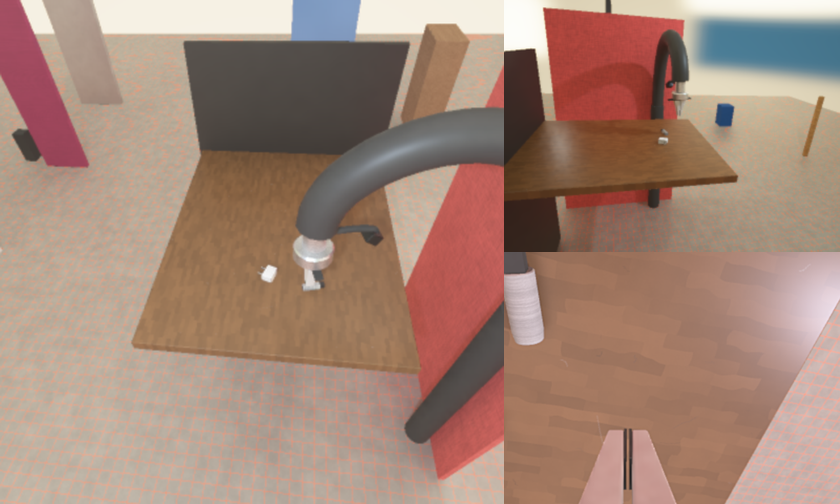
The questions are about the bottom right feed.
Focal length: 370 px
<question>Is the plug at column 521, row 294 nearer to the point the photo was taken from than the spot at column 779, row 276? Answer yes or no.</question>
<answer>yes</answer>
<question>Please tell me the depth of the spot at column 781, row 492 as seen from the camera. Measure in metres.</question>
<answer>In camera coordinates, the spot at column 781, row 492 has a depth of 1.614 m.</answer>
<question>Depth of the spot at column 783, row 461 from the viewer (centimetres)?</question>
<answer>In camera coordinates, the spot at column 783, row 461 has a depth of 151.0 cm.</answer>
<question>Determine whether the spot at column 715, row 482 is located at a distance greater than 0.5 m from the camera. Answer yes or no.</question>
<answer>no</answer>
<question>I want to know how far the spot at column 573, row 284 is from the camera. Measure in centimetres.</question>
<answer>The spot at column 573, row 284 has a depth from the camera of 21.1 cm.</answer>
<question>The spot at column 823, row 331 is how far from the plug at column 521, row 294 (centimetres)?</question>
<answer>A straight line from the plug at column 521, row 294 to the spot at column 823, row 331 would be 115.1 cm long.</answer>
